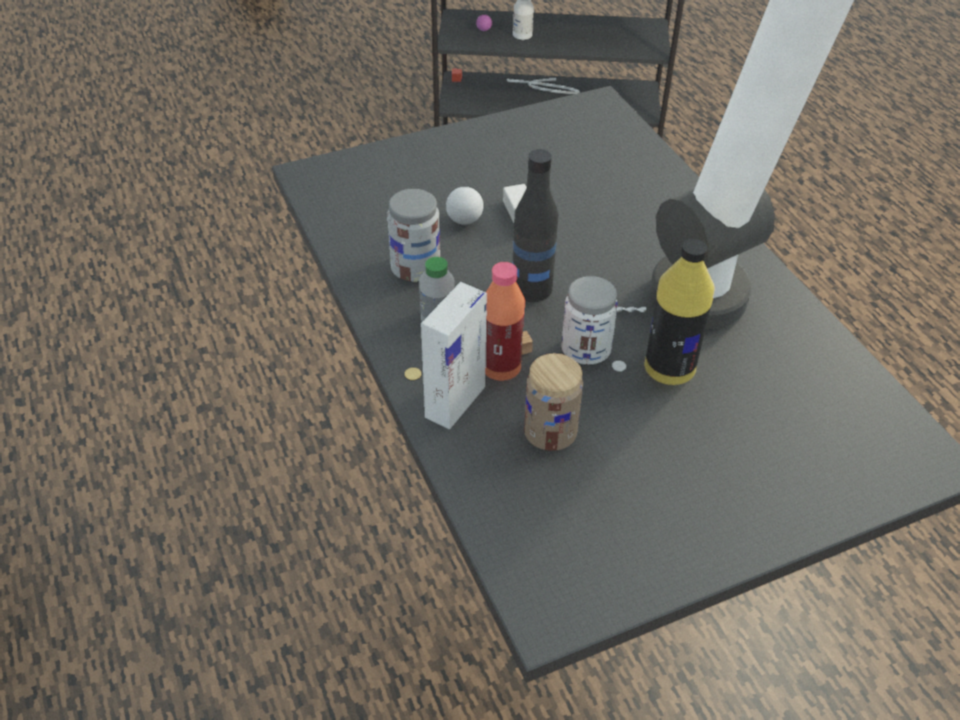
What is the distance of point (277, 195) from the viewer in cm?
306.5

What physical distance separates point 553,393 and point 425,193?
0.402 meters

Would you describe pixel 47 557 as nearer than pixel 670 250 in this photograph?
No

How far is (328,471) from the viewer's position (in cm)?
235.6

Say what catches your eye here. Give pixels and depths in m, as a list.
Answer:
- jar (589,320): 1.334 m

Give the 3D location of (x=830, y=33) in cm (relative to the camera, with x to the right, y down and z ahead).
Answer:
(37.3, -34.7, 110.0)

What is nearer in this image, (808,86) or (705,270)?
(808,86)

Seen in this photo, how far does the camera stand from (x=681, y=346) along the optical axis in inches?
52.10

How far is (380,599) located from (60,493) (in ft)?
2.549

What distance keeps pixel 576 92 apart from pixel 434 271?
1848mm

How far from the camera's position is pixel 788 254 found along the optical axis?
290.0 centimetres

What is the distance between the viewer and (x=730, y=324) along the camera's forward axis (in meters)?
1.457

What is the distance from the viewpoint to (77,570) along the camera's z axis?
2.169 m

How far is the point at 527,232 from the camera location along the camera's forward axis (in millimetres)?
1396

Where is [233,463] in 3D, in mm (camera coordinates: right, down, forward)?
(-565, 237, 2369)

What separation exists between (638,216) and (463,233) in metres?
0.278

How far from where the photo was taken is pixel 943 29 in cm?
379.3

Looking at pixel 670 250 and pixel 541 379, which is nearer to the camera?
pixel 541 379
